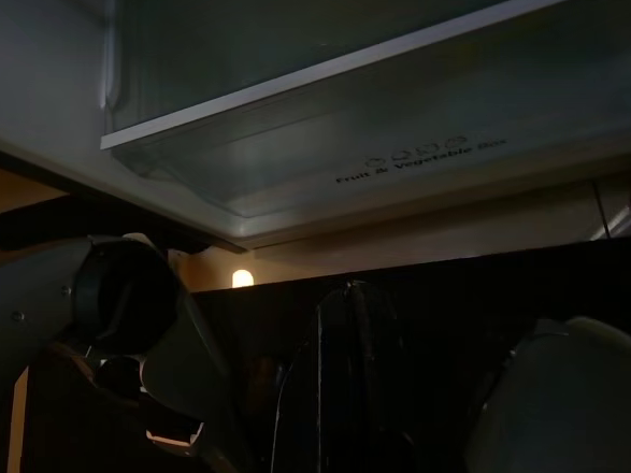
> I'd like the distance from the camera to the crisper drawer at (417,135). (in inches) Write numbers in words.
Fifteen inches.
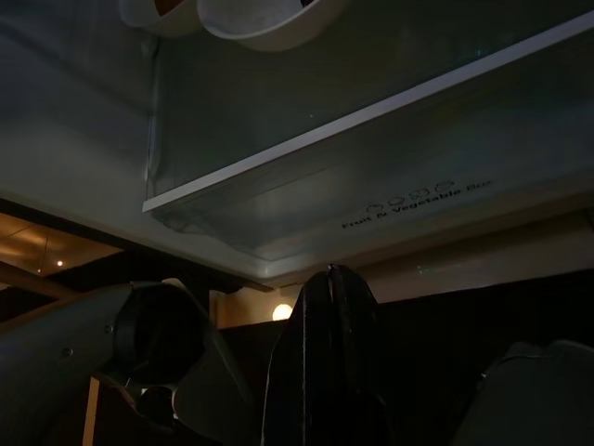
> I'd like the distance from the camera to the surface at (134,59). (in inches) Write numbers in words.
Sixteen inches.
